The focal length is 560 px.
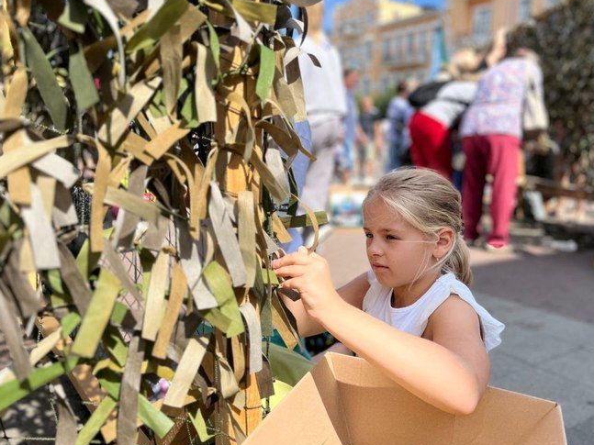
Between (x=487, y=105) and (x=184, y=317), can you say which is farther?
(x=487, y=105)

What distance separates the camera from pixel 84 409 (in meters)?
1.91

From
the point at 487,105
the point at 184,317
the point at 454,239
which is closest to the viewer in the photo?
the point at 184,317

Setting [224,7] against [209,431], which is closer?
[224,7]

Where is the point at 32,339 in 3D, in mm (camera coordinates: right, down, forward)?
(-703, 312, 1517)

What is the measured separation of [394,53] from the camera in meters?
50.9

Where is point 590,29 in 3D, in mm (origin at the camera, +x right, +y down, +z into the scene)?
(2994, -1965, 5660)

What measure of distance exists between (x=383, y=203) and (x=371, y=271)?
0.31m

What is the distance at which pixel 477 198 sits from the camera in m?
5.21

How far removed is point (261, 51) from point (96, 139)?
0.32 m

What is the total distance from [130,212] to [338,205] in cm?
592

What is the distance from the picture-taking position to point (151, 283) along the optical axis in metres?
0.93

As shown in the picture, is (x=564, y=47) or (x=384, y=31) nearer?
(x=564, y=47)

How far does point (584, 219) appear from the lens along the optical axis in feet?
26.4

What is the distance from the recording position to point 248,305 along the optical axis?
3.47 ft

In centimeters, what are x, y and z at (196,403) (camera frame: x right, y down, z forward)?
(-19, 35, 110)

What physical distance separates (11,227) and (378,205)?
903 millimetres

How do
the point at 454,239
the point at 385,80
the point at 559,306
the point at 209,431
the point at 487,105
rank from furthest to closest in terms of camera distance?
1. the point at 385,80
2. the point at 487,105
3. the point at 559,306
4. the point at 454,239
5. the point at 209,431

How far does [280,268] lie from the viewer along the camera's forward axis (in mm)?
1159

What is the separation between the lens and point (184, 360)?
97 cm

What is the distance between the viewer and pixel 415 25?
157ft

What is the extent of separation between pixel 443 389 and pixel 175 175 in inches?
25.3

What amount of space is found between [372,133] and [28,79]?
13.0 m
